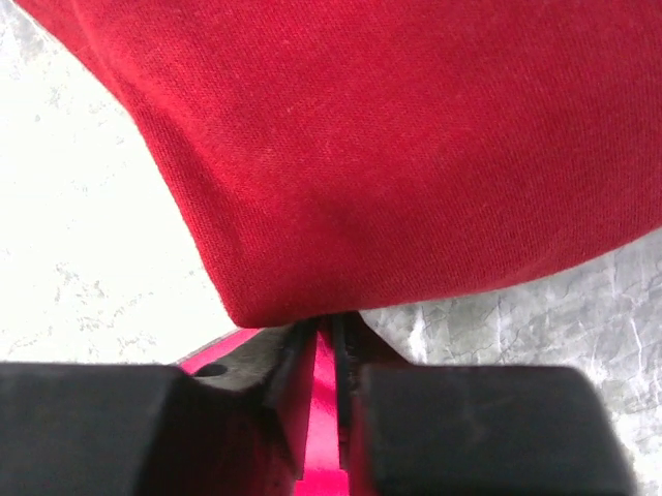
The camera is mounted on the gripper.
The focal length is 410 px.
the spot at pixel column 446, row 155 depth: 79 millimetres
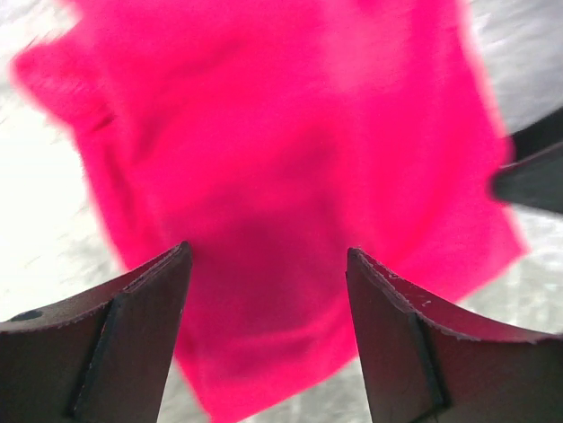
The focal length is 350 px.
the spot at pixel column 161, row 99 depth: 161 millimetres
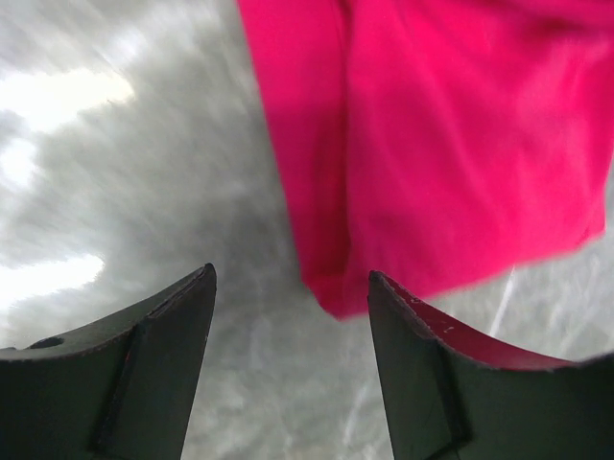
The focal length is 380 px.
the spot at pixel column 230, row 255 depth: 168 millimetres
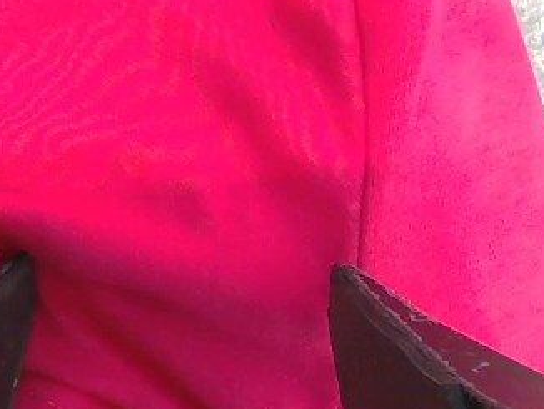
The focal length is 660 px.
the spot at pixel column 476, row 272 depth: 172 millimetres
